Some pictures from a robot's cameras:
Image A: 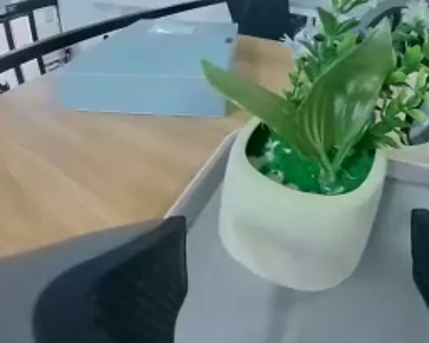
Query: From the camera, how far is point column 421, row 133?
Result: 12.6 cm
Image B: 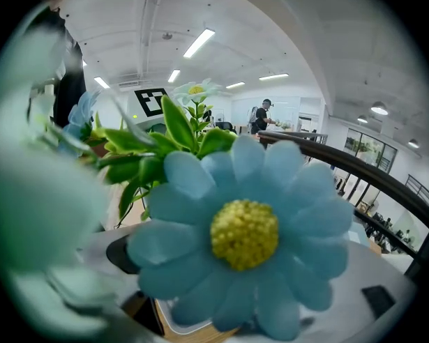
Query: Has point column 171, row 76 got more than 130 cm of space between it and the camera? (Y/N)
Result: Y
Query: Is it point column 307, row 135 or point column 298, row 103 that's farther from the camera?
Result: point column 298, row 103
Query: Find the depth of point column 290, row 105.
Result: 364.4 cm
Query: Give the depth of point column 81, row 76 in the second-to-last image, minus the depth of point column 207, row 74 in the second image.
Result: -399.2 cm
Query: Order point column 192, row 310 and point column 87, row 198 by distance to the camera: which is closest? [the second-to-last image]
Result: point column 192, row 310
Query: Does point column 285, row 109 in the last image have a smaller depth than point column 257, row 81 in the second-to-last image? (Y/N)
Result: N
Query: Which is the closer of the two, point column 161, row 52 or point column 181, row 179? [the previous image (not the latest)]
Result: point column 181, row 179
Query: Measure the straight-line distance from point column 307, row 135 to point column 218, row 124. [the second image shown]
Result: 147.8 cm
